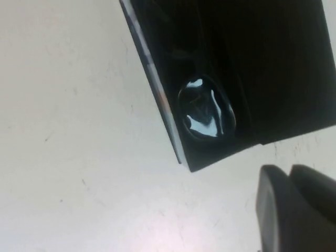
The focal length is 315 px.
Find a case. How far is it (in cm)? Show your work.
Position in the image: (283, 63)
Opposite edges: (150, 87), (327, 29)
Apparent size = sqrt((327 - 150)^2 + (87 - 29)^2) = 186 px
Actual size ≈ 14.1 cm
Depth = focal length * actual size / apparent size = 315 * 14.1 / 186 = 23.9 cm
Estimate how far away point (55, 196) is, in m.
0.267
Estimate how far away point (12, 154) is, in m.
0.254
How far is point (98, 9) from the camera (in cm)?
24.9
